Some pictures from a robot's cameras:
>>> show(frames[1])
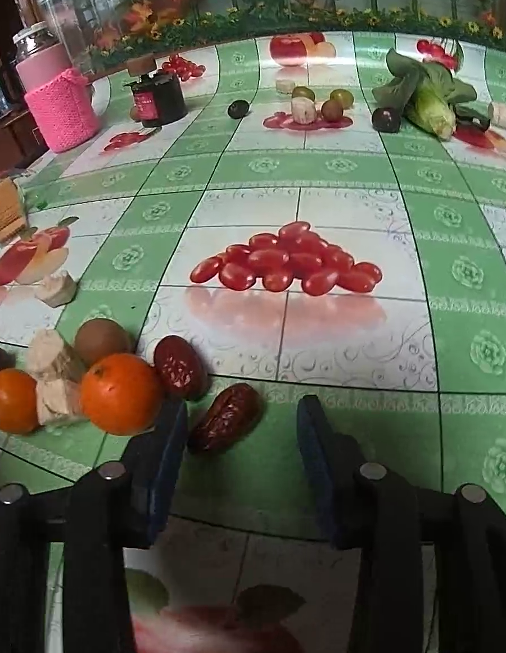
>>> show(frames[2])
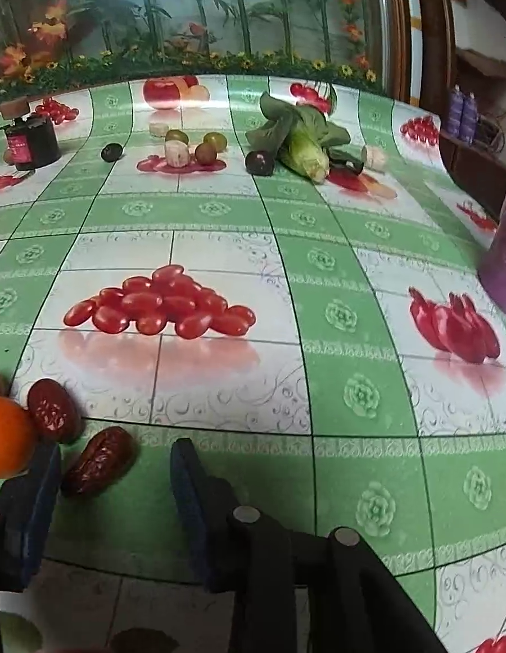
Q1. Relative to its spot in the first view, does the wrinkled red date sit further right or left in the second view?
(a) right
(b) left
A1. b

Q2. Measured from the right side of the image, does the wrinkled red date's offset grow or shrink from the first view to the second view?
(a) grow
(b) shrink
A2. a

